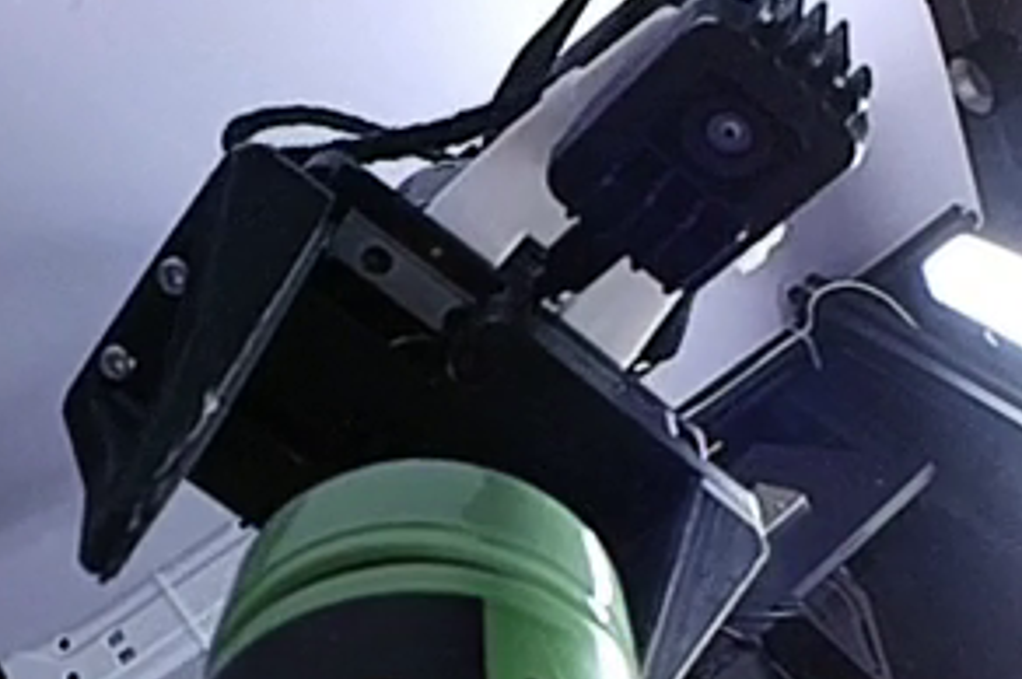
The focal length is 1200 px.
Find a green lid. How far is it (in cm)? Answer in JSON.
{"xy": [400, 509], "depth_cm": 12.5}
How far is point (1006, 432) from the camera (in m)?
0.69
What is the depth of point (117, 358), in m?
0.22
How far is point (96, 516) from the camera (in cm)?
17.0
